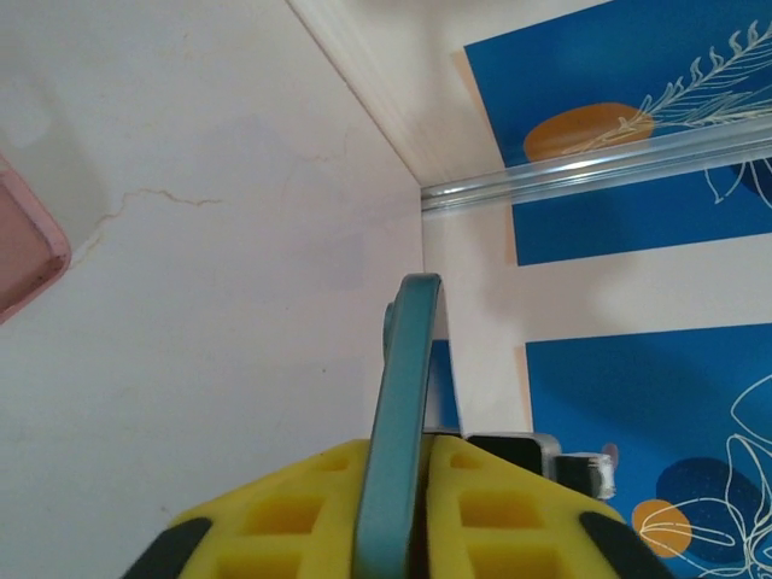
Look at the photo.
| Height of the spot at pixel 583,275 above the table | 8 inches |
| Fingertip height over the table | 6 inches |
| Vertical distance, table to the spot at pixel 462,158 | 3 inches |
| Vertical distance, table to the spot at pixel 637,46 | 11 inches |
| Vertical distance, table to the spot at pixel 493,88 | 6 inches |
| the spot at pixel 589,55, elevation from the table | 10 inches |
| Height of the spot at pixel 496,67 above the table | 6 inches |
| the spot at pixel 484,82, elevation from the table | 5 inches |
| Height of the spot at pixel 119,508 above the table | 0 inches |
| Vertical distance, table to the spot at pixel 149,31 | 0 inches |
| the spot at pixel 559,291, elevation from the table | 7 inches |
